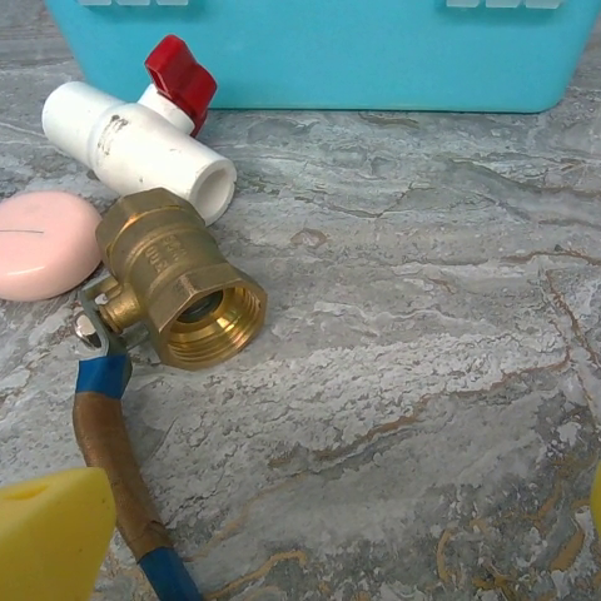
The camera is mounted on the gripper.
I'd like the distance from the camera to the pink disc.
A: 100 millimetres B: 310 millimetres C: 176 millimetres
C
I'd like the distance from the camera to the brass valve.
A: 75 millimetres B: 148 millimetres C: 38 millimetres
B
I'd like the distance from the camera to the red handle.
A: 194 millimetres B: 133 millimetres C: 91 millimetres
A
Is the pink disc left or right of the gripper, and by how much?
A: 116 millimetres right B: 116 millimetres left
B
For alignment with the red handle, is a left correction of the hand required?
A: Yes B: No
A
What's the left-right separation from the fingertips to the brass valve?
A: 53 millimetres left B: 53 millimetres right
A
